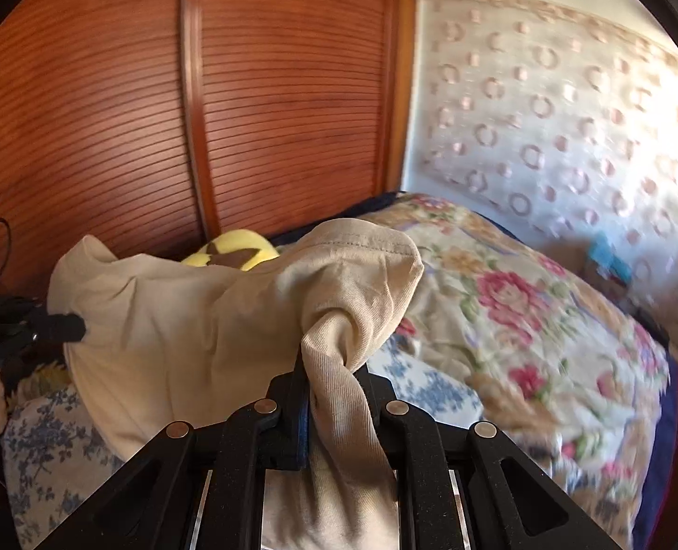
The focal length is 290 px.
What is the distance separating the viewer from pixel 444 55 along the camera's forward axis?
1366mm

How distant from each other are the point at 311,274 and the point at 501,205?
1.85m

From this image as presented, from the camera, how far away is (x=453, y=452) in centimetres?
6.2

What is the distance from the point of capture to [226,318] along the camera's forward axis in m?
0.14

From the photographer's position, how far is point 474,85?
4.421 ft

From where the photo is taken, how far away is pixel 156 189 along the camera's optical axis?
0.60m

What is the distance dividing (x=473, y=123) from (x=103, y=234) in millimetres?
1914

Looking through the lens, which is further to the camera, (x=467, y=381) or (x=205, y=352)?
(x=467, y=381)

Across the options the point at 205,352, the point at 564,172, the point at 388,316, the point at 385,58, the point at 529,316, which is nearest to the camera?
the point at 388,316

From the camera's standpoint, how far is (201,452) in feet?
0.19

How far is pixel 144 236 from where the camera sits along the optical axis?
0.63m

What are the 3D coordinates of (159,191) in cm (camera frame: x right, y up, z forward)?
(-45.3, 21.3, 60.9)

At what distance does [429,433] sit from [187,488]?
0.06 m

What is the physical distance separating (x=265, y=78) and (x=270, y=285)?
720mm

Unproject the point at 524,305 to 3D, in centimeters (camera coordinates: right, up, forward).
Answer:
(56.0, -9.1, 73.9)

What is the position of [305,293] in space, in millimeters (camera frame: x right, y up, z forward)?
(-14, -8, 121)

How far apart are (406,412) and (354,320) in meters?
0.04

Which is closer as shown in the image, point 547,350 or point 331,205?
point 547,350

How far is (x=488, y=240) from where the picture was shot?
3.236 ft

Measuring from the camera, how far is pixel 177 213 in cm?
67.4

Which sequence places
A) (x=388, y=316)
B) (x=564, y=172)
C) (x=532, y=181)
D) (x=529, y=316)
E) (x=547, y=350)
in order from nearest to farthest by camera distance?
(x=388, y=316)
(x=547, y=350)
(x=529, y=316)
(x=564, y=172)
(x=532, y=181)

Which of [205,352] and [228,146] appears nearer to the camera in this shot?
[205,352]

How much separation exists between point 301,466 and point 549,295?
993 millimetres
